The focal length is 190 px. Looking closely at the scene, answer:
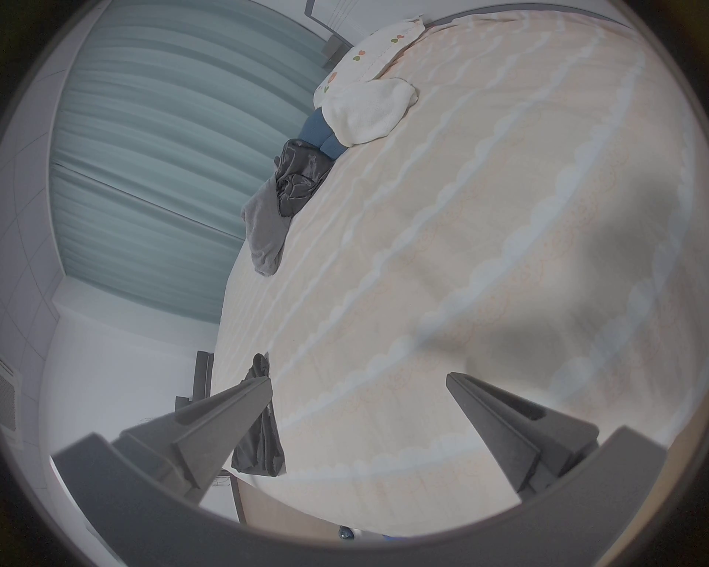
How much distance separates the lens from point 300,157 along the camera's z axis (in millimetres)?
348

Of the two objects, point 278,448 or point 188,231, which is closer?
point 278,448

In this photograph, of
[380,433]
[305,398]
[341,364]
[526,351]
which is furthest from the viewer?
[305,398]

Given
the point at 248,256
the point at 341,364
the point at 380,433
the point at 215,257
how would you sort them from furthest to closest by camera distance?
the point at 215,257 > the point at 248,256 > the point at 341,364 > the point at 380,433

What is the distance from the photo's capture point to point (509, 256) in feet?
0.323

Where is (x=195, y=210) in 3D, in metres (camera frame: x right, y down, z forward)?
(-1.344, -0.617, 1.268)

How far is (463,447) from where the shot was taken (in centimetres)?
8.4

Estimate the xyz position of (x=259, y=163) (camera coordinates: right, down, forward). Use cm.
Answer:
(-70.6, -89.9, 119.4)

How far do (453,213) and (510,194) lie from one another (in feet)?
0.150

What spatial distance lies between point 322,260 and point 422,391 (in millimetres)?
211

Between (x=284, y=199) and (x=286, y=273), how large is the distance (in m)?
0.187

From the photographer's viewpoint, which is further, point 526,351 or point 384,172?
point 384,172

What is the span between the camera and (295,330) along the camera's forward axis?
0.912 ft

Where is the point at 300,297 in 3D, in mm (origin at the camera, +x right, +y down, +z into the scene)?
(-83, 22, 292)

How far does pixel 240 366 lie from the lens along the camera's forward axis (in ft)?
1.572

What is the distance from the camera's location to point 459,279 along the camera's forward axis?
0.121 m

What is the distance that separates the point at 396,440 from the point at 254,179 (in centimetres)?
167.9

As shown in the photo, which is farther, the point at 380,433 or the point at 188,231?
the point at 188,231

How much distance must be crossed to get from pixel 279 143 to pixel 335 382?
1552mm

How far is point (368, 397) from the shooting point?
148 mm

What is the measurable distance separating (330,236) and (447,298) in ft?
0.646

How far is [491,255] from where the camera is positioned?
108 millimetres

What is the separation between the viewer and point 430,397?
0.368ft
